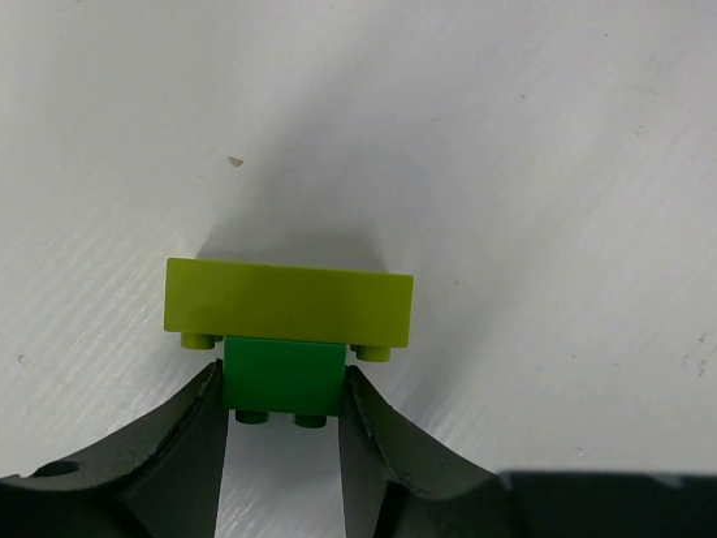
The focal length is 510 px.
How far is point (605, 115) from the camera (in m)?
0.161
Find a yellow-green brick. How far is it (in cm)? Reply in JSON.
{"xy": [355, 308], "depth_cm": 12.2}
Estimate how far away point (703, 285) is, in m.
0.167
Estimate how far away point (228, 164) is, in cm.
15.7
